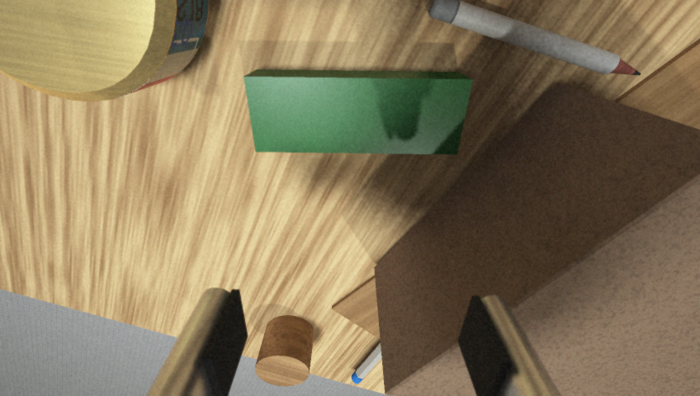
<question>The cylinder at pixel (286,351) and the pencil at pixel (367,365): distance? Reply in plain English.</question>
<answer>Taking depth into account, the cylinder at pixel (286,351) and the pencil at pixel (367,365) are 2.9 in apart.</answer>
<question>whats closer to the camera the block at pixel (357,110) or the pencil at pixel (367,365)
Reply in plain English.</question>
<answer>Between the block at pixel (357,110) and the pencil at pixel (367,365), the lens is nearest to the block.</answer>
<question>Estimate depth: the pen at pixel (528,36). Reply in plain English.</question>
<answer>Looking through the camera, the pen at pixel (528,36) is about 4.8 in away.</answer>
